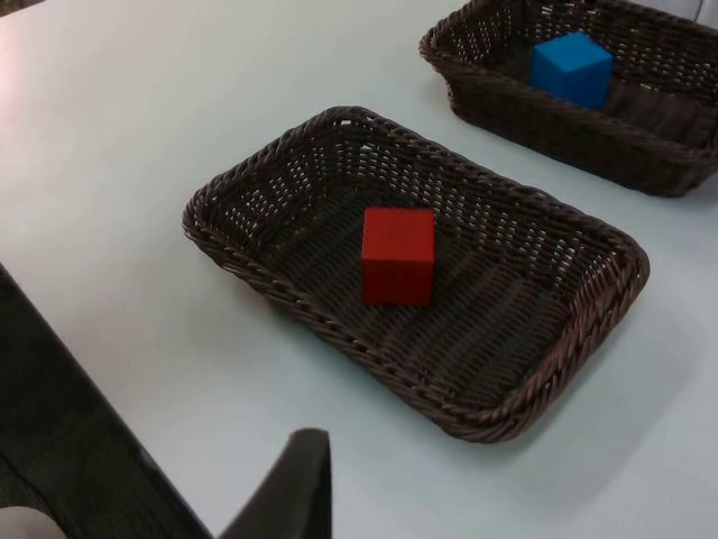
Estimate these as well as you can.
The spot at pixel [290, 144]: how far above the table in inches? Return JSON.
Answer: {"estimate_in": 2.4}
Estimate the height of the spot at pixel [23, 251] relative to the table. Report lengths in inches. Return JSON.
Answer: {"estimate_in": 0.0}
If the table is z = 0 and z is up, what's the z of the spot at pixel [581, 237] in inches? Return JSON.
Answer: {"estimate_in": 2.2}
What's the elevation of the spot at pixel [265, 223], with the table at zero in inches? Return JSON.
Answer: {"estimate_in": 0.8}
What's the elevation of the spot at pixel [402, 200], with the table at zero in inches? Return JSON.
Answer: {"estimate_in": 0.7}
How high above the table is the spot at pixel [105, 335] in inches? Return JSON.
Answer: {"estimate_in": 0.0}
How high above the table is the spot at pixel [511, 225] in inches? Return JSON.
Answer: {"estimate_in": 1.6}
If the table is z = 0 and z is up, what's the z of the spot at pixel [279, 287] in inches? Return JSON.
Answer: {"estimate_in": 2.3}
